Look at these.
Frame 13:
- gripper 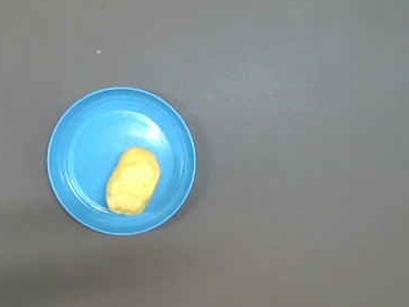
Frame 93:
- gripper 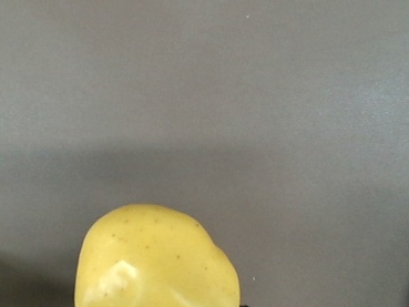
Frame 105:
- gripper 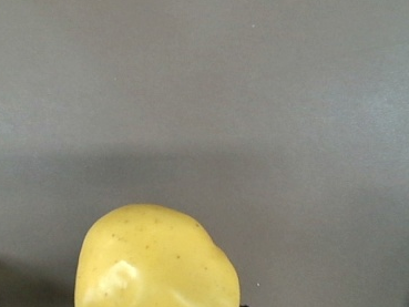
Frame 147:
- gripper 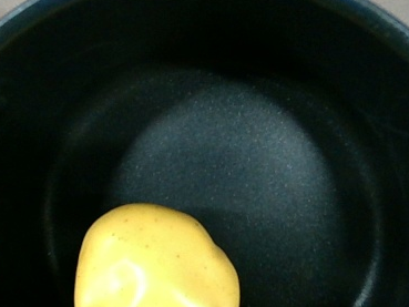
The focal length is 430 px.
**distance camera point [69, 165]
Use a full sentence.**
In camera coordinates, point [69, 165] has a depth of 7.4 inches.

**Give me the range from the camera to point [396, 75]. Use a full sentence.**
The picture puts point [396, 75] at a depth of 4.5 inches.

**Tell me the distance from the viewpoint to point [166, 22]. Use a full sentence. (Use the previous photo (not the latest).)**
The picture puts point [166, 22] at a depth of 12.7 inches.

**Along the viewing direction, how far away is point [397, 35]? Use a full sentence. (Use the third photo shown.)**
The camera is separated from point [397, 35] by 11.9 inches.

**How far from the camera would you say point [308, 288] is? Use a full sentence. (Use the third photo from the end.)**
From where the picture was taken, point [308, 288] is about 12.3 inches away.

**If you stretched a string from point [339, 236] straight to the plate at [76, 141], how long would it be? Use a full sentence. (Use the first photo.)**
A string stretched from point [339, 236] to the plate at [76, 141] would measure 15.5 inches.

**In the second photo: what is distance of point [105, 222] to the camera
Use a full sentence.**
Looking through the camera, point [105, 222] is about 5.6 inches away.

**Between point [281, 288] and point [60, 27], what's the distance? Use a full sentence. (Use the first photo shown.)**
The distance of point [281, 288] from point [60, 27] is about 18.8 inches.

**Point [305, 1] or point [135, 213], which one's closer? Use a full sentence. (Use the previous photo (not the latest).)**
For point [135, 213] versus point [305, 1], closer to the camera is point [135, 213].

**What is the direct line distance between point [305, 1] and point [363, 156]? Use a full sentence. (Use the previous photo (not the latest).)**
Measured in 3D, the distance from point [305, 1] to point [363, 156] is 4.6 inches.

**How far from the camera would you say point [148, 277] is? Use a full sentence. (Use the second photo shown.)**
Relative to the camera, point [148, 277] sits at a depth of 5.0 inches.

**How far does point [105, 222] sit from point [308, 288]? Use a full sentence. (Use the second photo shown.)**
Going straight from point [308, 288] to point [105, 222] covers 8.4 inches.

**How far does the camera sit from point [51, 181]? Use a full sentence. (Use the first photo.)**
The range from the camera to point [51, 181] is 22.0 inches.

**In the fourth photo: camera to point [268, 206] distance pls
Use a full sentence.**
From the look of it, point [268, 206] is 7.2 inches from the camera.

